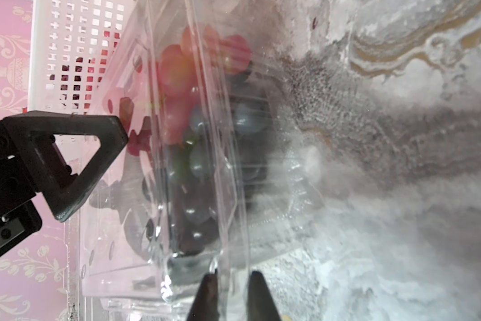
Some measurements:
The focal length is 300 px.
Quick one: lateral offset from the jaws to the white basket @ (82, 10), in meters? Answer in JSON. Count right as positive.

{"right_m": -0.164}

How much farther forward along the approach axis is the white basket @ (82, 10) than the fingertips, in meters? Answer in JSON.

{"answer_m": 0.285}

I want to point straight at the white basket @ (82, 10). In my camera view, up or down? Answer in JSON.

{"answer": "up"}

